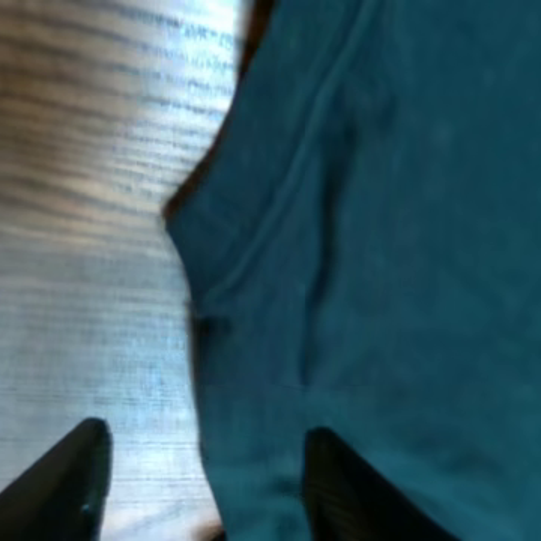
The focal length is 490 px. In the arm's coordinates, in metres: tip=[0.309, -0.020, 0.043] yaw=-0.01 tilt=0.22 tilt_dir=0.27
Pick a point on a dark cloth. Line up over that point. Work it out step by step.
Dark cloth: at (430, 224)
Where the gripper would land: (170, 320)
Offset right in the picture ≈ 0.078 m
Offset up in the picture ≈ 0.025 m
Picture right, in the arm's axes = (cos(yaw), sin(yaw)) = (cos(-0.01), sin(-0.01)) = (1.000, -0.010)
Picture up, in the arm's axes = (-sin(yaw), cos(yaw)) = (0.010, 1.000)
Move = offset right * picture right + offset up * picture up = 0.078 * (1.000, -0.010) + 0.025 * (0.010, 1.000) = (0.078, 0.024) m
Target = tip + move = (0.309, -0.020) + (0.078, 0.024) = (0.387, 0.004) m
Distance to move = sqrt(0.078^2 + 0.024^2) = 0.082 m
Already lined up (within 0.02 m)? 0.082 >= 0.02, so no
